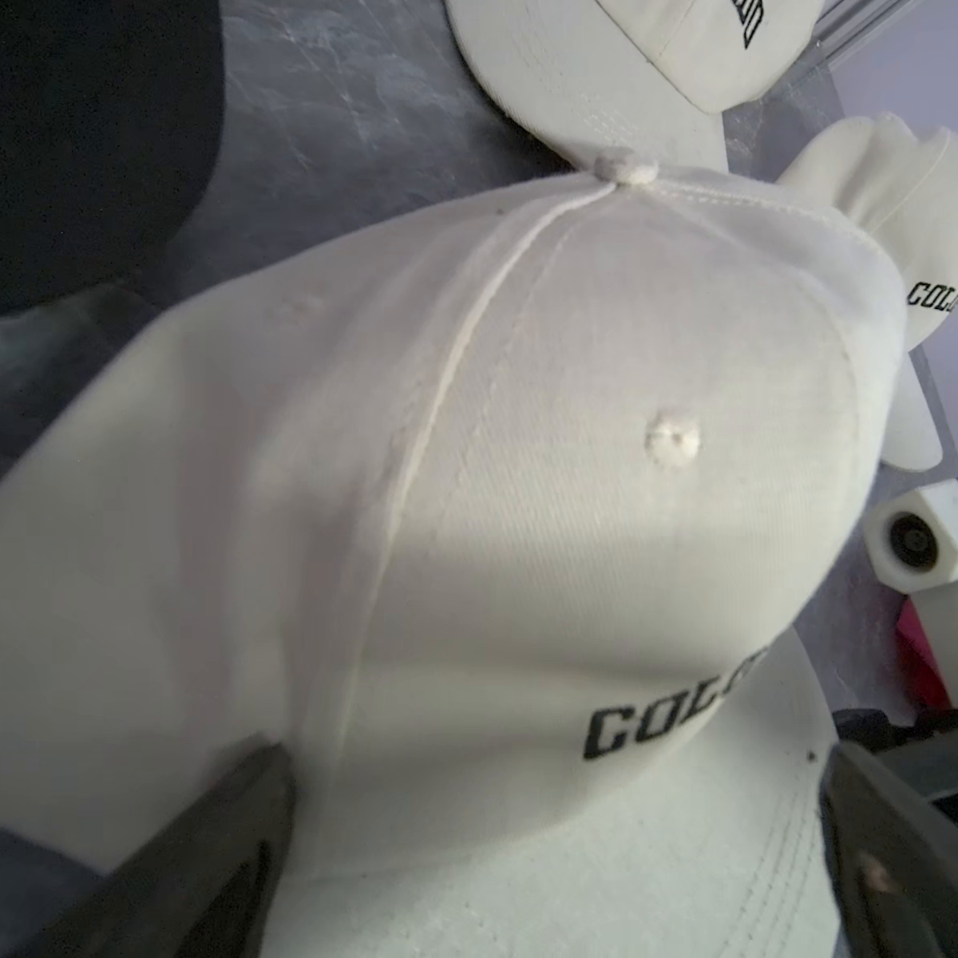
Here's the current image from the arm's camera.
left/right distance from the fingertips to the cap @ (396, 524) Answer: left: 2.0 centimeters
Tell me whether the cap @ (396, 524) is above or below the gripper axis in the wrist view, and how far. Answer: up: 5.0 centimeters
